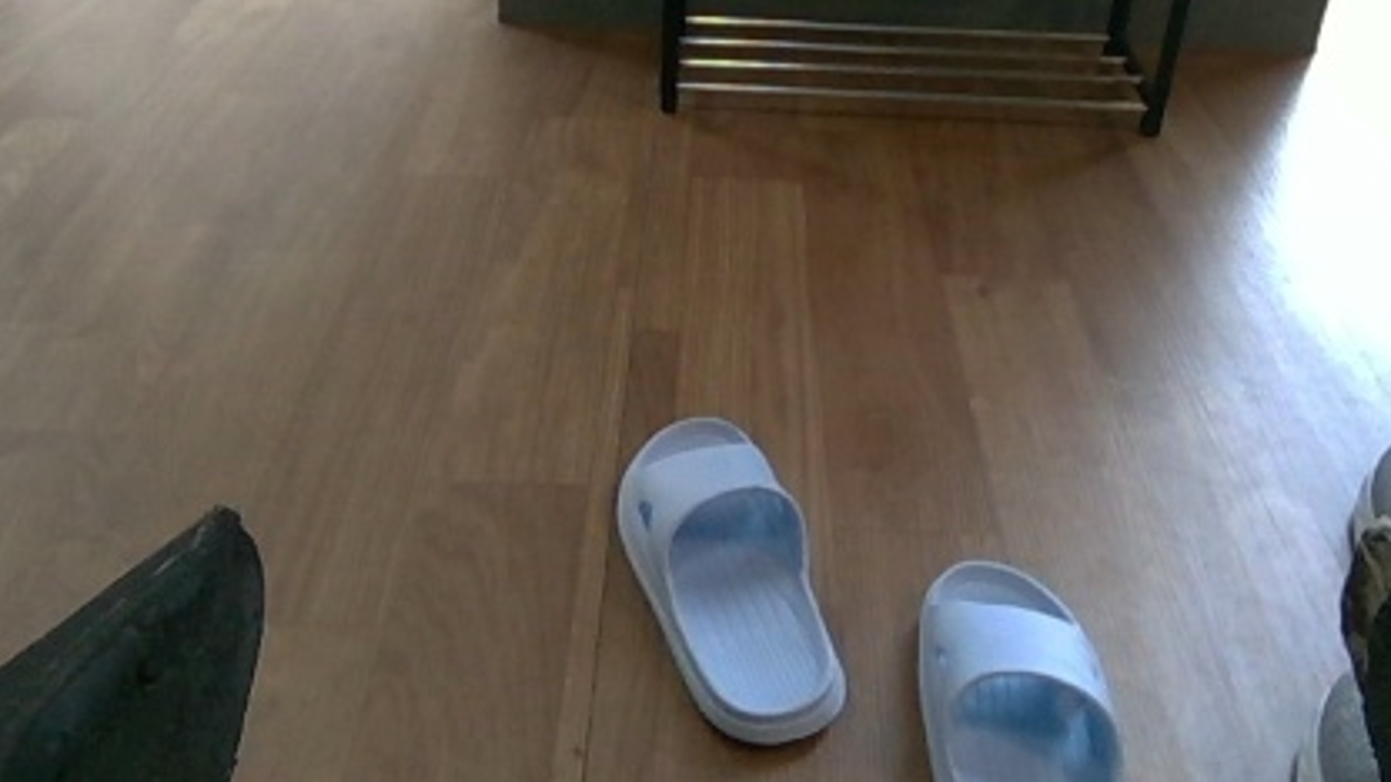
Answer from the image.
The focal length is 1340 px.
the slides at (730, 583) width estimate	10.0cm
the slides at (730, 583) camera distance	76.1cm
